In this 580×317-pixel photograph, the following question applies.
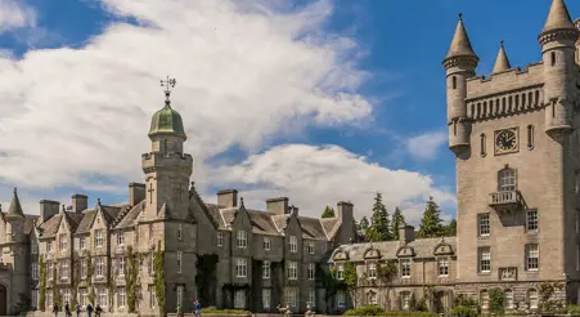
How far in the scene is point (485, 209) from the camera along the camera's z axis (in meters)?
68.5

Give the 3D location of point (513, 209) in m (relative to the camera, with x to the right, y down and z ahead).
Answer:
(18.68, 4.24, 66.18)

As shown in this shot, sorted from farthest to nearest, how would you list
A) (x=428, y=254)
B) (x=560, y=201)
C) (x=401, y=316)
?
(x=428, y=254), (x=560, y=201), (x=401, y=316)

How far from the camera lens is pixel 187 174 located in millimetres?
72910

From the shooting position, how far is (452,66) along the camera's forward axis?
2809 inches

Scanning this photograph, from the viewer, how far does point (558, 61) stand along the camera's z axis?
210 ft

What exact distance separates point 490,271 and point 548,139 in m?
12.1

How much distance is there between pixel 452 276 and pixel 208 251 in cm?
2301

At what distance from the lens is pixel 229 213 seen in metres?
79.6

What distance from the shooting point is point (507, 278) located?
66138 mm

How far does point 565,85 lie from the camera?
64009 mm

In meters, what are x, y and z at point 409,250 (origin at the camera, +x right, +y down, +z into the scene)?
(11.79, 9.07, 78.02)

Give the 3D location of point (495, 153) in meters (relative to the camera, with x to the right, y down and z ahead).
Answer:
(17.73, -0.39, 68.27)

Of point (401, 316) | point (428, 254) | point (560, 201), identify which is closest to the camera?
point (401, 316)

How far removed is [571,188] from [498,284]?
9.93 metres

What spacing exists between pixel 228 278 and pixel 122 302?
10.4 m

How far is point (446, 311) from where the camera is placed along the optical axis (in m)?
71.9

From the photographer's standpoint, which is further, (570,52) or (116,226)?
(116,226)

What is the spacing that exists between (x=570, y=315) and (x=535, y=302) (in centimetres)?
883

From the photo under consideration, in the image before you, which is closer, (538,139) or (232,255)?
(538,139)

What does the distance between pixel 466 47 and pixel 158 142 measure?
29.3m

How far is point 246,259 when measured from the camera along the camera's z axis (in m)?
79.9
